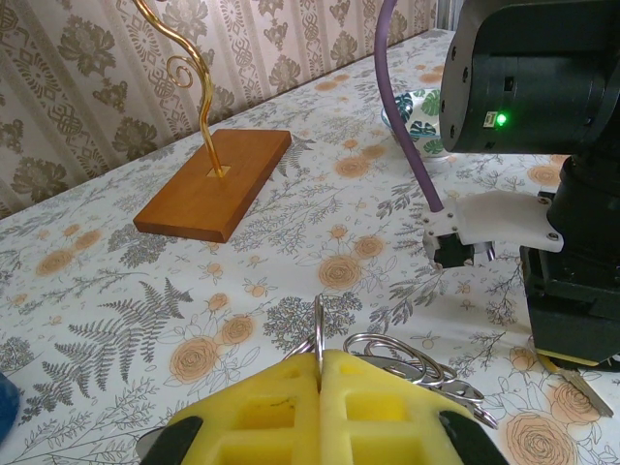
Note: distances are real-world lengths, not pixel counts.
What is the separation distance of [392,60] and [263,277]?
55.4 cm

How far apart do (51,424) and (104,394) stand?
0.04m

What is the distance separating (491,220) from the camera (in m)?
0.22

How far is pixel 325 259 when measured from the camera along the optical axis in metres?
0.37

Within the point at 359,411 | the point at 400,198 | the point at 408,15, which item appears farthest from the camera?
the point at 408,15

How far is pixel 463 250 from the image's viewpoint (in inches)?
9.07

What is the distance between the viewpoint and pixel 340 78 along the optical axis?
690mm

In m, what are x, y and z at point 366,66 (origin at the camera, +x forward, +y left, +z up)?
(0.719, -0.102, 0.319)

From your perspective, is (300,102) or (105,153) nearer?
(105,153)

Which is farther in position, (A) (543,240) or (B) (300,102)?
(B) (300,102)

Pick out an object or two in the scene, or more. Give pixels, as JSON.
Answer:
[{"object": "keyring", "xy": [318, 325]}]

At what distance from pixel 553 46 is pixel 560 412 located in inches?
8.75

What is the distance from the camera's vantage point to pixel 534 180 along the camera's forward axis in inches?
16.10

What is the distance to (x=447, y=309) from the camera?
1.017 ft

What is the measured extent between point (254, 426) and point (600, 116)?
6.81 inches

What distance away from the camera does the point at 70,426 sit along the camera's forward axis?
0.28m

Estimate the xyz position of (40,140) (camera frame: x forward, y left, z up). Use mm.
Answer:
(508, 371, 125)

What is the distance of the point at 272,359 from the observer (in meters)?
0.30
